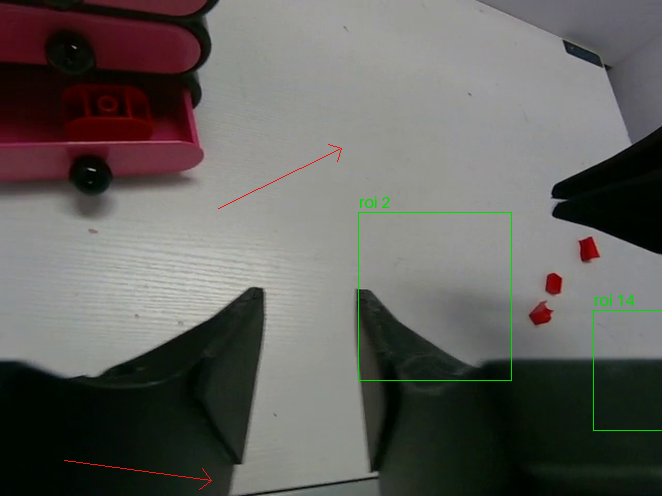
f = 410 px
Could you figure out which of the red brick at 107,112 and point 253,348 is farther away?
The red brick at 107,112.
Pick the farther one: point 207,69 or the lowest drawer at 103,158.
Point 207,69.
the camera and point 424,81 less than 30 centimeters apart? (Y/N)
N.
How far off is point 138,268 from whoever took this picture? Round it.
Approximately 34 centimeters.
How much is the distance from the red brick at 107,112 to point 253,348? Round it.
Approximately 28 centimeters.
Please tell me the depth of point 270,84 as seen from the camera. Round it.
Approximately 46 centimeters.
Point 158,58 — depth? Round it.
Approximately 31 centimeters.
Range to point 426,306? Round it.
Approximately 44 centimeters.
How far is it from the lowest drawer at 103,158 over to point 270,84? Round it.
Approximately 21 centimeters.
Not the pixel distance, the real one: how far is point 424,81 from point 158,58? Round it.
Approximately 38 centimeters.
